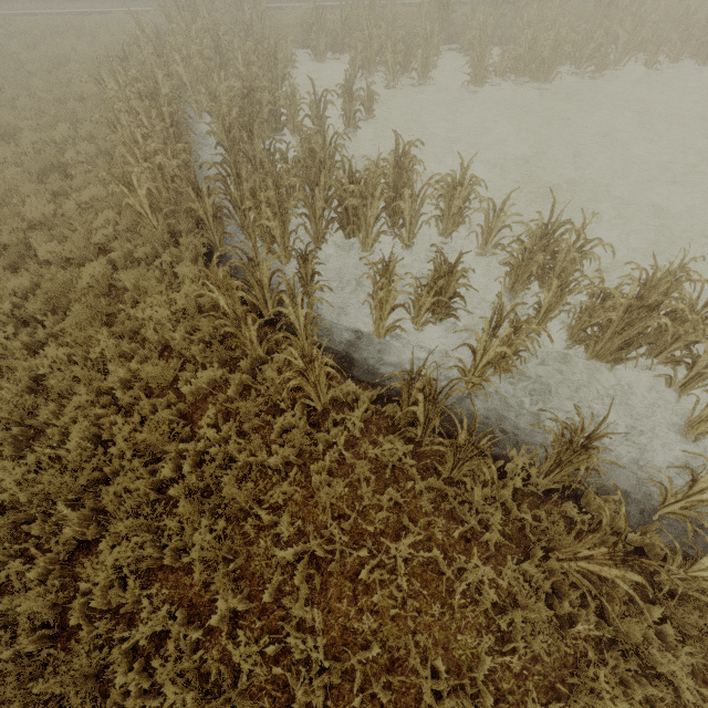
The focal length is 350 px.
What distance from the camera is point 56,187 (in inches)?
340

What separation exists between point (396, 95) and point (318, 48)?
11.2 feet

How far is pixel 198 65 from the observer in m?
10.4

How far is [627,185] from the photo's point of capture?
887 cm

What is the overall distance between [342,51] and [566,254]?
41.5 feet

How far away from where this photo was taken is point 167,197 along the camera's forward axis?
7.69 metres

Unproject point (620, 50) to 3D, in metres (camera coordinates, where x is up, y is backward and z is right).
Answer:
(9.32, -10.87, 8.17)

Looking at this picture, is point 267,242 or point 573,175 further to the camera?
point 573,175

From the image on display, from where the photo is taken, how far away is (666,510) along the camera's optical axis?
14.1ft

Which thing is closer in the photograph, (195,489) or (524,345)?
(195,489)

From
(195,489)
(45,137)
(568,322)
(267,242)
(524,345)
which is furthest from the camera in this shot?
(45,137)

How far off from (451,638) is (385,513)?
4.67 ft

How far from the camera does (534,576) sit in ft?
12.4

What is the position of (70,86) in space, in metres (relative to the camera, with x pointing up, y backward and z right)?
(9.81, -13.00, -10.42)

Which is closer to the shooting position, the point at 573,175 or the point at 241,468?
the point at 241,468

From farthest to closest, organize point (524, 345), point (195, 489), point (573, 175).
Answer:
1. point (573, 175)
2. point (524, 345)
3. point (195, 489)

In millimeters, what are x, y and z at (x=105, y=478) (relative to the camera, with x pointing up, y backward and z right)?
(-1767, -5027, -3527)

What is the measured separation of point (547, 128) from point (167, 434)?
41.8ft

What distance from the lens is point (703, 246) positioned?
759cm

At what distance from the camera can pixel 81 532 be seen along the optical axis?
4.57m

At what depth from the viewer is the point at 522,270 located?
611 centimetres

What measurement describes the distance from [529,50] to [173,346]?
1317cm

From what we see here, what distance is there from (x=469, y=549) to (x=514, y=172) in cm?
935
